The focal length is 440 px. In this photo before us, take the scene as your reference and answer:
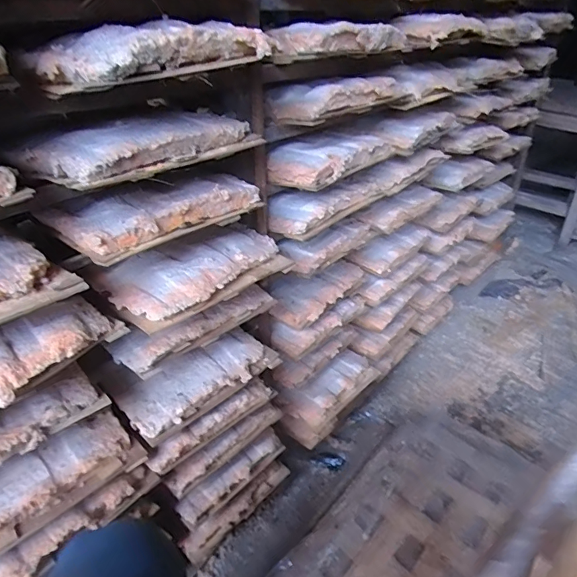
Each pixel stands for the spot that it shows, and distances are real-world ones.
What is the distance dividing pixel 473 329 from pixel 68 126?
3.897 feet

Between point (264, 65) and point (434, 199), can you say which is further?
point (434, 199)

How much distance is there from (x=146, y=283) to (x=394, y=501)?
0.43 meters

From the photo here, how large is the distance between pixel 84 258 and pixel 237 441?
1.295 ft

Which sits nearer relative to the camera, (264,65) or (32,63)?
(32,63)

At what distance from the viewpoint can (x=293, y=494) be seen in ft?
2.96

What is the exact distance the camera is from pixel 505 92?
3.358 feet

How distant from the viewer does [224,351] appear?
0.66 metres

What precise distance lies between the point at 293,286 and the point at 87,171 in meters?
0.46

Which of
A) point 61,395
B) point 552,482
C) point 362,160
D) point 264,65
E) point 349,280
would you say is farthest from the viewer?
point 349,280

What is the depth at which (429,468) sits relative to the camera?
0.64 m

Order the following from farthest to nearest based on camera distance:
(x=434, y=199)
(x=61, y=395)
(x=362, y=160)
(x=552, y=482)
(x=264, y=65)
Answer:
(x=434, y=199) > (x=362, y=160) > (x=264, y=65) > (x=61, y=395) > (x=552, y=482)

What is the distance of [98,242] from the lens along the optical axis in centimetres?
41.6

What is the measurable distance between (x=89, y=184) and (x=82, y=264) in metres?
0.12

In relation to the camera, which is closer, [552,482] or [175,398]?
[552,482]

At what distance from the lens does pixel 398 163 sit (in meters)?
0.79

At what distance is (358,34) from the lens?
0.55 meters

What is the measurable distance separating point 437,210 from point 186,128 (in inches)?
27.81

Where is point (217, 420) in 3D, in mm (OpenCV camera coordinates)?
(-101, 188, 627)

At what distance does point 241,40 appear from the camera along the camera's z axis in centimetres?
41.4

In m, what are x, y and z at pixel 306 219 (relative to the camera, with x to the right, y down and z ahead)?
(0.026, -0.099, 0.632)

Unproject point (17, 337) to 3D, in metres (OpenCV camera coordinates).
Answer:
(-0.257, 0.047, 0.419)

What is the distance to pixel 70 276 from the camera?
411 mm
